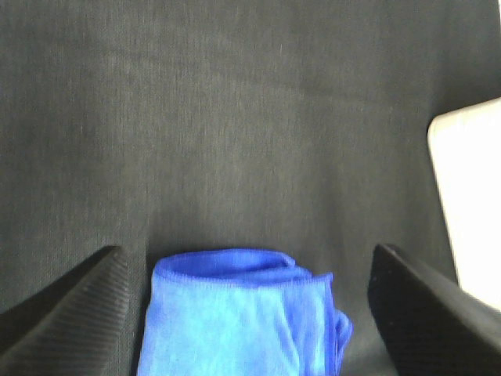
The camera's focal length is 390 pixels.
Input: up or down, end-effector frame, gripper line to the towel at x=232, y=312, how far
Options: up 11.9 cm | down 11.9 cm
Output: down 11.9 cm
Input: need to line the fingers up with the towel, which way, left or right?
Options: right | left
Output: left
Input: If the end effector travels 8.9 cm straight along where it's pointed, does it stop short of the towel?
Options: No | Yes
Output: Yes
